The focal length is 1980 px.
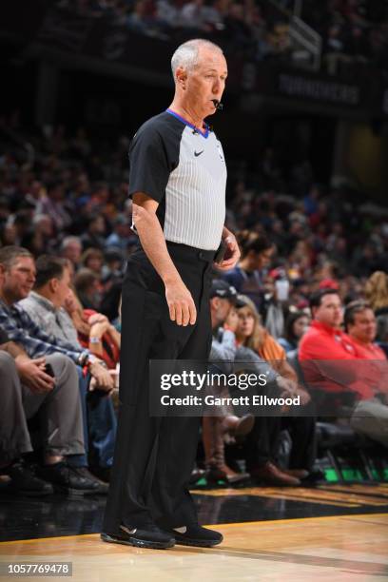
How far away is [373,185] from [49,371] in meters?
38.9

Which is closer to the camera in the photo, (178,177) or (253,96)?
(178,177)

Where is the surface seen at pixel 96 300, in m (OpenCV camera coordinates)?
(-0.74, 0.07, 15.01)

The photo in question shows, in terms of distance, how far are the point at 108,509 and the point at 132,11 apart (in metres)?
28.3

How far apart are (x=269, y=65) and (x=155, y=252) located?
31.3 metres

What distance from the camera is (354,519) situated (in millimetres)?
8539

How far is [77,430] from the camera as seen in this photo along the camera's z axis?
9703 mm

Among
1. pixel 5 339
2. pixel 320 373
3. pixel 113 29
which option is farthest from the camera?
pixel 113 29

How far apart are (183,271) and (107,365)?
194 inches

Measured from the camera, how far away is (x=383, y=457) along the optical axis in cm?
1317

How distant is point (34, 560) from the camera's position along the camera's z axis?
236 inches

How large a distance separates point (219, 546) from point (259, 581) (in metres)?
1.12

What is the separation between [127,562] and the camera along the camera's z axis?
239 inches

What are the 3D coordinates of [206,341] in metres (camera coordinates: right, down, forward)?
(0.05, 0.18, 6.99)

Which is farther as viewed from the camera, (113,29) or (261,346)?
(113,29)

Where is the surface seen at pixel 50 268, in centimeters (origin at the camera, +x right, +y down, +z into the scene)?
(-76, -12, 1053)

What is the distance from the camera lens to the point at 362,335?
1312 centimetres

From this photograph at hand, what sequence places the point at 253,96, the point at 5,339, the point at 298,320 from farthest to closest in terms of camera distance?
1. the point at 253,96
2. the point at 298,320
3. the point at 5,339

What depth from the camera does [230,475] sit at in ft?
36.5

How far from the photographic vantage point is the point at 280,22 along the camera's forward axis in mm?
39469

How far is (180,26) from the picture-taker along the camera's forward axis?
34.9 meters

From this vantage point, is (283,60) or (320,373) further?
(283,60)

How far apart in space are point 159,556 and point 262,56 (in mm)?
31804
